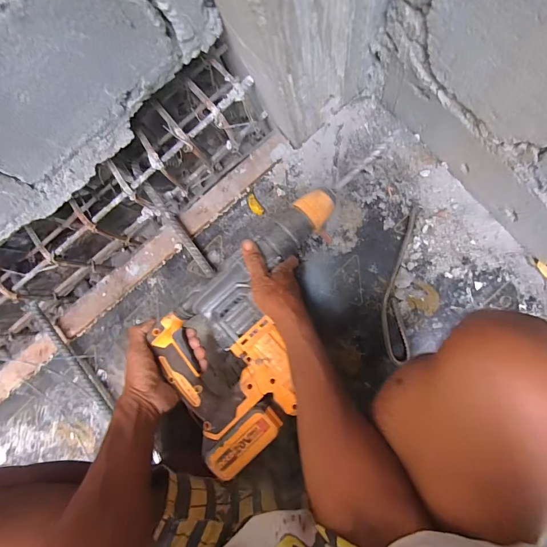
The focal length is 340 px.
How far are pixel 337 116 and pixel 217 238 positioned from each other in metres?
0.32

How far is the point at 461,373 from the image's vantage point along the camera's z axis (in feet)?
0.88

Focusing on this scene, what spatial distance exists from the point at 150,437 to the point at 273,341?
0.637 feet

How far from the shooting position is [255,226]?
65.0 centimetres

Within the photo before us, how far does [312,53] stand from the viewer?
45.1cm

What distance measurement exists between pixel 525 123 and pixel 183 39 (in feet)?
1.47

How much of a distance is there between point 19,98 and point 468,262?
0.68 meters

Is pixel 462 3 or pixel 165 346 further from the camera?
pixel 165 346

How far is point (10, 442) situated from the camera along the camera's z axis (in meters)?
0.70

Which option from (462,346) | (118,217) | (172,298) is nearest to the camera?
(462,346)

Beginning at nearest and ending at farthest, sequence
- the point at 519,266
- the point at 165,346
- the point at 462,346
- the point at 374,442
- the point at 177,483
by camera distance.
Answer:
the point at 462,346 → the point at 374,442 → the point at 177,483 → the point at 165,346 → the point at 519,266

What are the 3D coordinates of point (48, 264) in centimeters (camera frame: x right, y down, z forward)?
(-42.3, -1.7, 63.6)

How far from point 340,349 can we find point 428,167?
360 mm

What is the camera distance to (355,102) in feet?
2.06

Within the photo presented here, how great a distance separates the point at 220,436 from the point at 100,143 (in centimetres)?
46.4

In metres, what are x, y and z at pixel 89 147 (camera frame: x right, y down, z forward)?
(-0.275, -0.190, 0.507)

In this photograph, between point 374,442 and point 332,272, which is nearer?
point 374,442

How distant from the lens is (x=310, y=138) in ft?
2.10

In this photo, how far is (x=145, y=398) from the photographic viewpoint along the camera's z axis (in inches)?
17.46

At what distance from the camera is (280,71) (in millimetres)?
441

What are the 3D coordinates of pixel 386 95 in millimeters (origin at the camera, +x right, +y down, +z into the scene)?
(202, -317, 604)

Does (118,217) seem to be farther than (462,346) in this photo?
Yes

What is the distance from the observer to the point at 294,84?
479mm
